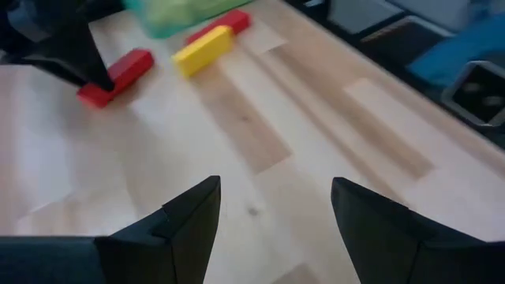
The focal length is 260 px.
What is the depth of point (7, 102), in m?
0.293
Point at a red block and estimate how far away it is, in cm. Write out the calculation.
Position in the image: (134, 64)
Edge pixels: (85, 102), (150, 53)
Span in the image = sqrt((150 - 85)^2 + (102 - 53)^2) = 81 px
Actual span: about 8.9 cm
Distance from the camera = focal length * actual span / span in the image = 260 * 8.9 / 81 = 28.6 cm
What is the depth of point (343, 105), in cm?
24.6
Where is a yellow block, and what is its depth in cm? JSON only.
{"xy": [213, 44], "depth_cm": 29.8}
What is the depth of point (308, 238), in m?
0.178
